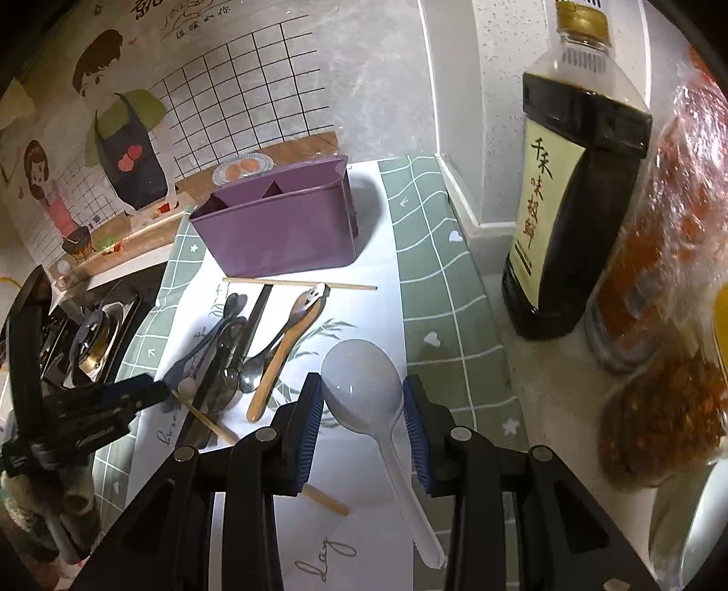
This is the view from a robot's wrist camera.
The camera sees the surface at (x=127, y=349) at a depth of 300 mm.
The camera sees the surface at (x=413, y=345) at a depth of 241 mm.
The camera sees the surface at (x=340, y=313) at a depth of 280 mm.
